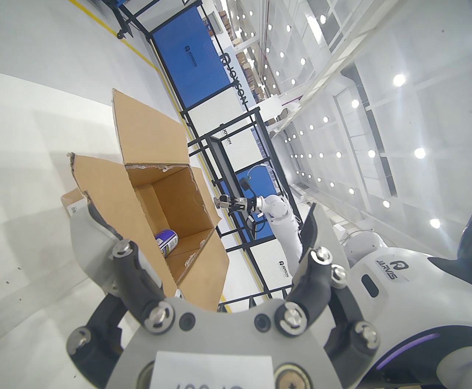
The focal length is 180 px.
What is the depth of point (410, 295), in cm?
30.7
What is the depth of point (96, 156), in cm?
43.8
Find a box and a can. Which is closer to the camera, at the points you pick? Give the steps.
Box: pixel (149, 193), depth ≈ 58.2 cm
Can: pixel (167, 239), depth ≈ 47.9 cm
Depths: 47.9 < 58.2
Closer: can
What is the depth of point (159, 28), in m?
2.93
